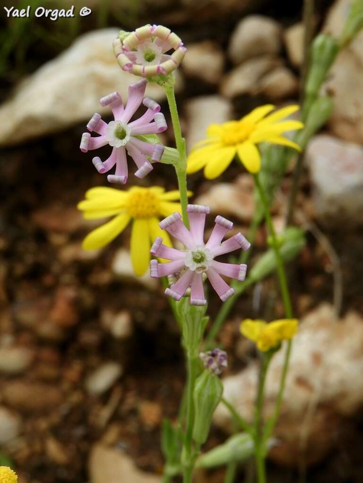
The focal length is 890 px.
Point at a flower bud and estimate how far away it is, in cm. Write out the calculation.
Location: (319, 67)
Opposite edges: (302, 120), (328, 35)
Size in pixels = sqrt((328 - 302)^2 + (120 - 35)^2) = 89 px
Physical size ≈ 2.2 cm
Distance = focal length * physical size / size in pixels = 890 * 2.2 / 89 = 22.0 cm
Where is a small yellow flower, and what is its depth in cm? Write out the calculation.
Location: (242, 141)
Opposite edges: (187, 166), (298, 108)
Size in pixels = sqrt((298 - 187)^2 + (166 - 108)^2) = 125 px
Physical size ≈ 2.7 cm
Distance = focal length * physical size / size in pixels = 890 * 2.7 / 125 = 19.2 cm
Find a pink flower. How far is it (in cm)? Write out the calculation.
Location: (125, 134)
Opposite edges: (110, 182), (144, 79)
Size in pixels = sqrt((144 - 110)^2 + (182 - 79)^2) = 108 px
Physical size ≈ 1.7 cm
Distance = focal length * physical size / size in pixels = 890 * 1.7 / 108 = 14.0 cm
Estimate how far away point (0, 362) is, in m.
0.304
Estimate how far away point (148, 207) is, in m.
0.201
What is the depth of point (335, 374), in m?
0.269
